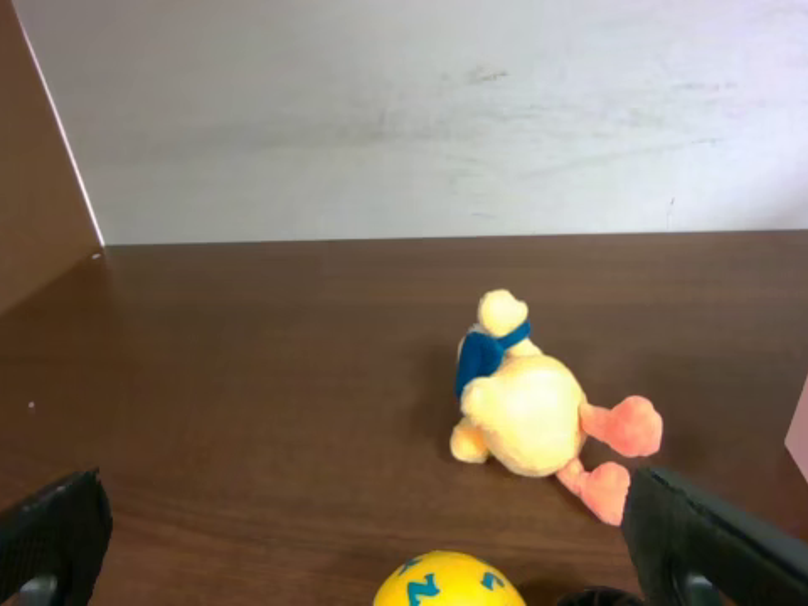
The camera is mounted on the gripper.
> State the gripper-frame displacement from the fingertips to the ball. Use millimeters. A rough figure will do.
Right 28mm, down 106mm, forward 64mm.
